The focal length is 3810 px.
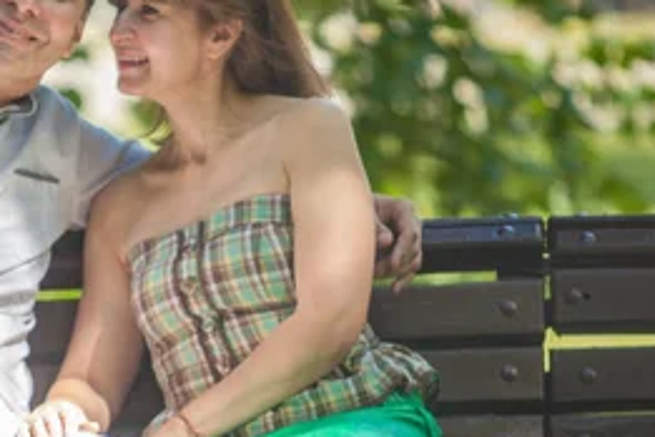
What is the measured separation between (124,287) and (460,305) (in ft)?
2.24

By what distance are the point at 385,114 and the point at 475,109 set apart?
35 cm

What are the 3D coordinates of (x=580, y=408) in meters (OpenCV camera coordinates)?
(0.51, 0.38, 7.71)

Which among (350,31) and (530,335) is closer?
(530,335)

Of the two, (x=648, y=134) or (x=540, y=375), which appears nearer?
(x=540, y=375)

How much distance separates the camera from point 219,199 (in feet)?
24.3

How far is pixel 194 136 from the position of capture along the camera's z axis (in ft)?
24.8

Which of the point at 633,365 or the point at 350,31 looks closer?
the point at 633,365

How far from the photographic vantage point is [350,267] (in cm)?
715

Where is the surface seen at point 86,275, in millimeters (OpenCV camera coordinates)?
(-485, 114, 7669)

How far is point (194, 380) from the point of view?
7.38 metres

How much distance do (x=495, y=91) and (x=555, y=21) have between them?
300 millimetres

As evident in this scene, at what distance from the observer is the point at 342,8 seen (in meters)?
11.4

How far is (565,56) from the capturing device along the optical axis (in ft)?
38.7

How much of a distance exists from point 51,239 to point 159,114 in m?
0.69

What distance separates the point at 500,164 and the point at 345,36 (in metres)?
0.79

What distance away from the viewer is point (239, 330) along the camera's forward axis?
24.0 feet

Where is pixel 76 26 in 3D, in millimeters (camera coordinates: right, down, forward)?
(-497, -380, 7547)

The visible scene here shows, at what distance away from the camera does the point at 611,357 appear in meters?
7.64

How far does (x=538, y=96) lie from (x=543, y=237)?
363 centimetres

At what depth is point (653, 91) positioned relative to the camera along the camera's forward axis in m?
11.5
